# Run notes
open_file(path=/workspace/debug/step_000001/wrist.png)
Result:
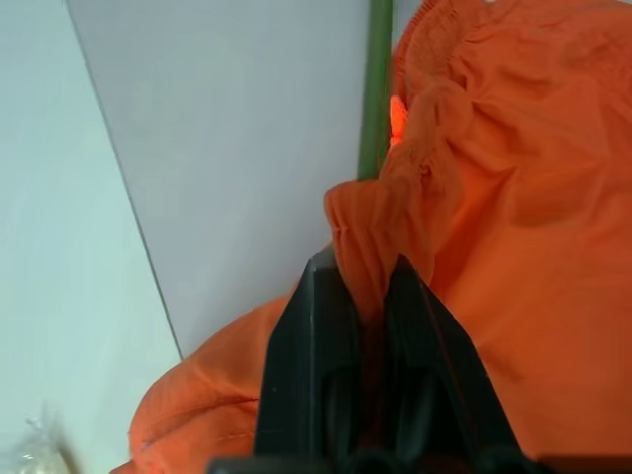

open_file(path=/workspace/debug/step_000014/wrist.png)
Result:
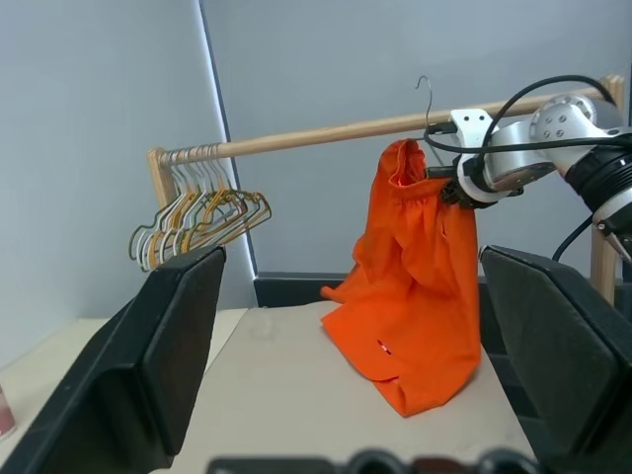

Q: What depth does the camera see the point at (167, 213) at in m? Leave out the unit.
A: 0.703
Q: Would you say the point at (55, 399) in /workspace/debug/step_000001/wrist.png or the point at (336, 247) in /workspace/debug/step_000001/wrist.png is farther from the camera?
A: point at (55, 399) in /workspace/debug/step_000001/wrist.png
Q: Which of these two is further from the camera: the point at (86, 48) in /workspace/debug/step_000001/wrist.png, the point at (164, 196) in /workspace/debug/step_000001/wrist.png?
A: point at (86, 48) in /workspace/debug/step_000001/wrist.png
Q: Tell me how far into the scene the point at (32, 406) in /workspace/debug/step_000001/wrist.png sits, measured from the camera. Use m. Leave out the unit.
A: 0.341
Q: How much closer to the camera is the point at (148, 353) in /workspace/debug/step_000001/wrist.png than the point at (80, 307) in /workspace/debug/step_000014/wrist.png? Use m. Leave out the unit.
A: 0.474
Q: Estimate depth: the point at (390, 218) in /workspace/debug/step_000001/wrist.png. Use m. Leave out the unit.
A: 0.072
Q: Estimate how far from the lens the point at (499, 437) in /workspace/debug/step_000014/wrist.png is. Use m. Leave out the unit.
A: 0.365
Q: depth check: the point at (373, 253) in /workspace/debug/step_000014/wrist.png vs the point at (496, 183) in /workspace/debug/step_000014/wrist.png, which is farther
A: point at (373, 253) in /workspace/debug/step_000014/wrist.png
